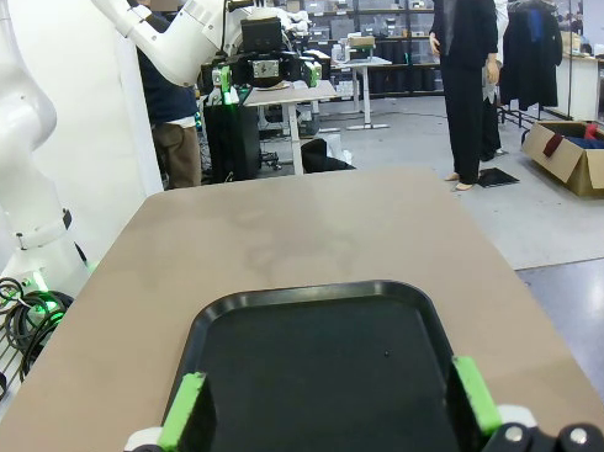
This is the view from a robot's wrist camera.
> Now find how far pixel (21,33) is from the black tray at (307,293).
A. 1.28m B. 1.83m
B.
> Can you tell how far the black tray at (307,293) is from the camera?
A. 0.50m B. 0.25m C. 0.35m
A.
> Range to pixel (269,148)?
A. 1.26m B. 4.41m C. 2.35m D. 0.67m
B.
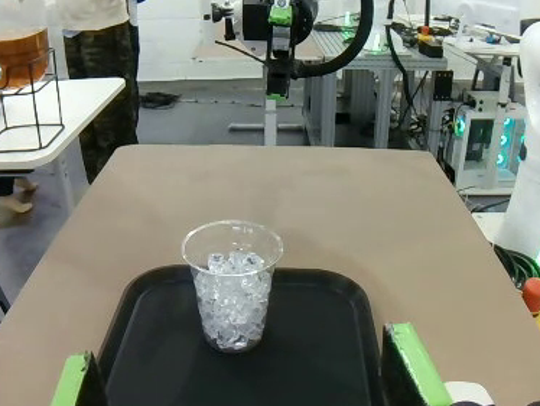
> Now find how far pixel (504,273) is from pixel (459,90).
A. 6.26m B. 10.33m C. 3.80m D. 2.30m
D.
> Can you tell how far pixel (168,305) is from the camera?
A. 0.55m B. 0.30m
A.
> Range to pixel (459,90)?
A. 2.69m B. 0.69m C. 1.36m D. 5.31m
A.
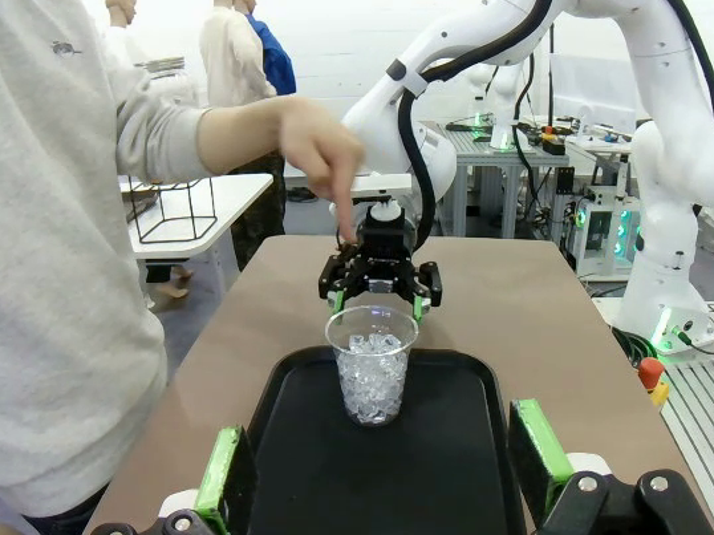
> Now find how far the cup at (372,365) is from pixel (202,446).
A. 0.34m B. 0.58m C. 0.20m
C.
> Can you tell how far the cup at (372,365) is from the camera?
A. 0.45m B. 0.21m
A.
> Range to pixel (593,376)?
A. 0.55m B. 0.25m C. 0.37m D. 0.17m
A.
